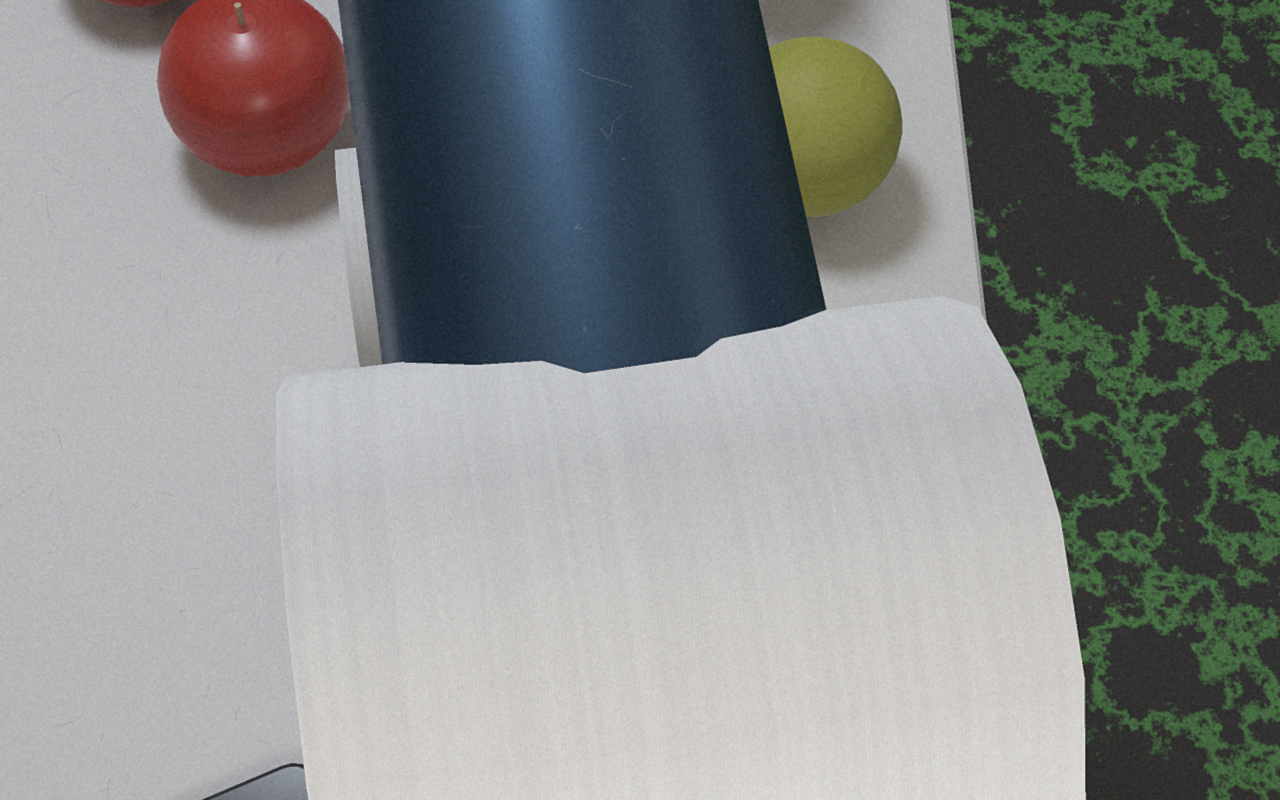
(1) From the camera, how far is the ball near (836, 120)? Answer in centimeters.
Solution: 76.6
(2) Depth to pixel (957, 31), please. Answer in centimeters.
Solution: 202.4
(3) Tell me how far into the scene pixel (790, 112) sits, measured from the camera. Answer in centimeters.
Solution: 76.7
(4) Estimate depth: pixel (877, 81). Answer in centimeters.
Solution: 77.8
